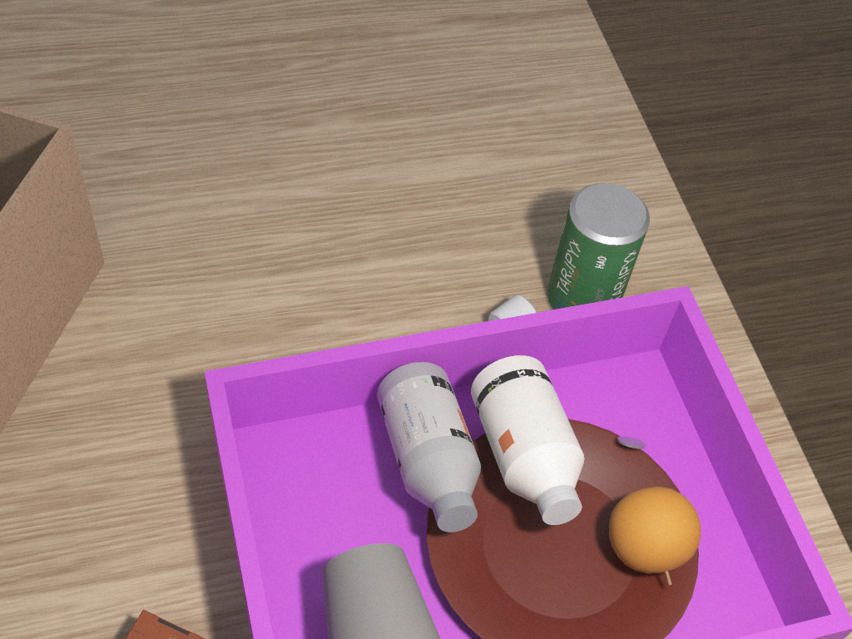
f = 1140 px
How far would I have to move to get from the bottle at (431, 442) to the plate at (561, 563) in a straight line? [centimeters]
The distance is about 14.1 cm.

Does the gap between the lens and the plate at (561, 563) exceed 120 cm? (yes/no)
No

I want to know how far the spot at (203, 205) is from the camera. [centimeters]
Looks like 105.5 cm.

